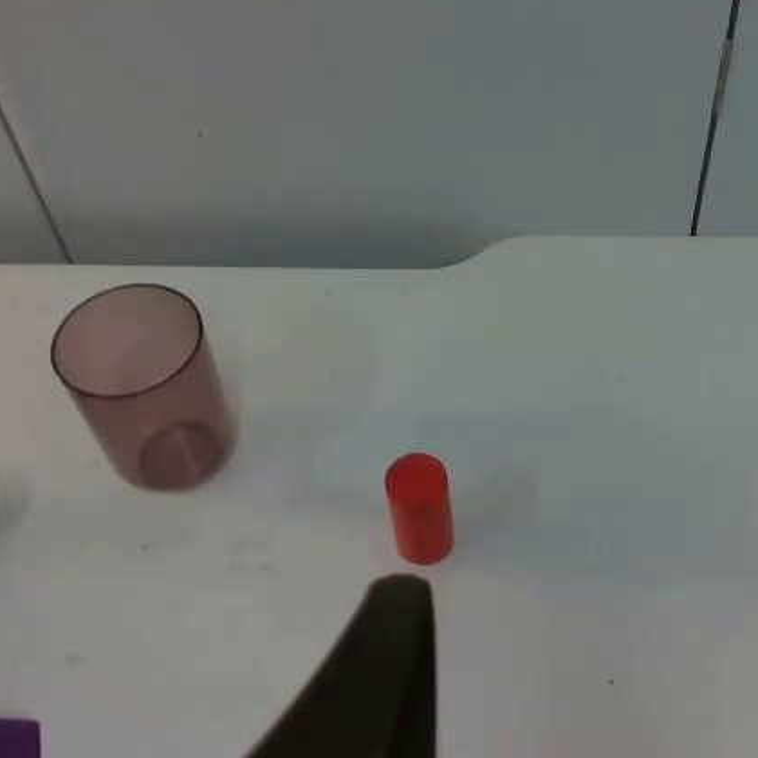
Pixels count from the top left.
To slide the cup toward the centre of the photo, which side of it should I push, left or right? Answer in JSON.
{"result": "left"}
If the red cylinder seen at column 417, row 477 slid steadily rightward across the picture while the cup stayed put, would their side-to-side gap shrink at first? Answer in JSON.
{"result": "no"}
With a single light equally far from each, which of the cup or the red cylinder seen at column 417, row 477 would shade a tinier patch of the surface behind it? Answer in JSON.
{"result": "the red cylinder"}
